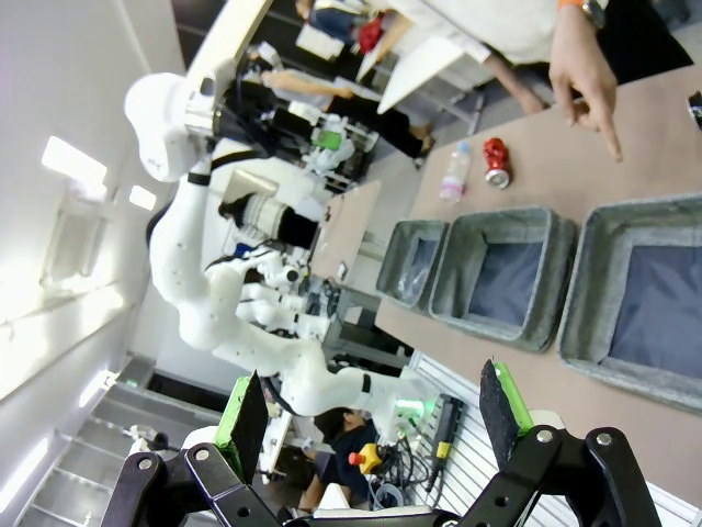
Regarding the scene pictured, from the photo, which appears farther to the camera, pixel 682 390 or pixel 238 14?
pixel 238 14

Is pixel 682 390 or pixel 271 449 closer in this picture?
pixel 682 390

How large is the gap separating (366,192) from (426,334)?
1.322 m

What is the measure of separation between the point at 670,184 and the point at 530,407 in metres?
0.406

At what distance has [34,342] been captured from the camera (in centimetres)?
209.6

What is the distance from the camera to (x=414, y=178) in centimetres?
345.6

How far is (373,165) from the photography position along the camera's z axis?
472.6cm

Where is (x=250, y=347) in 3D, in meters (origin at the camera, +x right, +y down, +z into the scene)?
(-0.228, 0.177, 0.916)

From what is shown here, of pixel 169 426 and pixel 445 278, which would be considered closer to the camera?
pixel 445 278

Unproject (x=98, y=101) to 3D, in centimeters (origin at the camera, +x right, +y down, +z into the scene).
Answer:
(-169.2, -114.9, 219.1)

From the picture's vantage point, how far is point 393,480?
1049mm

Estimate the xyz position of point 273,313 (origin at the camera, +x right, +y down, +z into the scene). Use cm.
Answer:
(-37.4, 20.9, 199.5)

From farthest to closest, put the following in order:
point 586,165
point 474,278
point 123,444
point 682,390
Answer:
point 123,444 → point 474,278 → point 586,165 → point 682,390

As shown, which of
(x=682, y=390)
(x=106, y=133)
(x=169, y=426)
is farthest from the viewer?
(x=169, y=426)

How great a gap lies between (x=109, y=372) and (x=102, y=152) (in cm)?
297.6

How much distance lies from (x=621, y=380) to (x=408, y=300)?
2.308ft

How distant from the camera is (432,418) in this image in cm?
101.1

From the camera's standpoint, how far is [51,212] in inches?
81.23

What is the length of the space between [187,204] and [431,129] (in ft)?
10.916

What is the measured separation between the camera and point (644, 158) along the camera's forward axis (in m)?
0.489

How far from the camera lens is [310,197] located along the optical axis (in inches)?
232.45

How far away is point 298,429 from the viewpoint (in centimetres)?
200.3

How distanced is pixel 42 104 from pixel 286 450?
2314 mm
